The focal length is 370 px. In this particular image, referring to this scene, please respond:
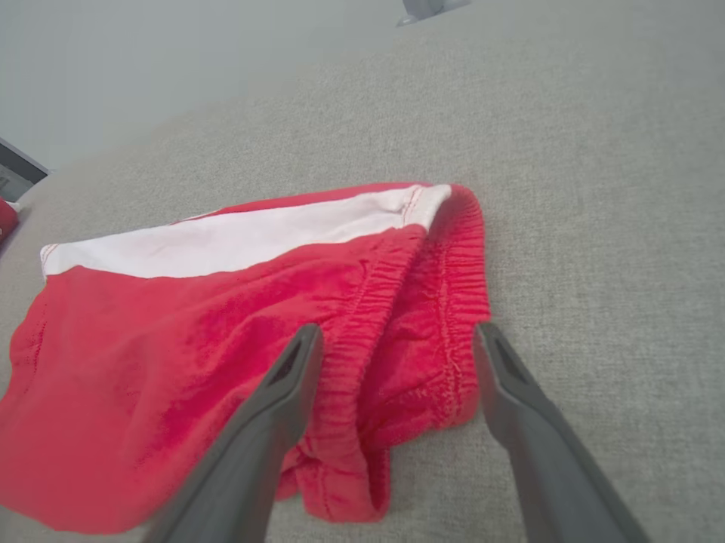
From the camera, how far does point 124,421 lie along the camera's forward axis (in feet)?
0.550

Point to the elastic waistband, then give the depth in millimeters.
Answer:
[453,286], 136 millimeters

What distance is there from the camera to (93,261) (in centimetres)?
24.5

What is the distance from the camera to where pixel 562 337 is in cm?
11.9

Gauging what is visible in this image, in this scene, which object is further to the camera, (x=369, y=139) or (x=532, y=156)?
(x=369, y=139)

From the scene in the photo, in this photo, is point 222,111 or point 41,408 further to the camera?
point 222,111

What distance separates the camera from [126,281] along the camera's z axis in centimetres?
21.9

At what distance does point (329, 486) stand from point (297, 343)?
0.054m

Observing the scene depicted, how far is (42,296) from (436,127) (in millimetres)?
284

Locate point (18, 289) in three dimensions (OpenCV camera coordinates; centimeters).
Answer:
(-29.9, 1.5, 33.5)

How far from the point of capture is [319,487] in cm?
12.0

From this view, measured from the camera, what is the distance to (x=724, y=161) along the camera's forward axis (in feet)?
0.406

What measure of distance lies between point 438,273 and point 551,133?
90 millimetres

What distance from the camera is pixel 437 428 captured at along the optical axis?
0.123 metres

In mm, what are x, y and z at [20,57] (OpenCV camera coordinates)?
(-625, -392, 690)

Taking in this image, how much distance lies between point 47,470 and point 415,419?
17.8 centimetres

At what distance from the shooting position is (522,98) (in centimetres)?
18.6
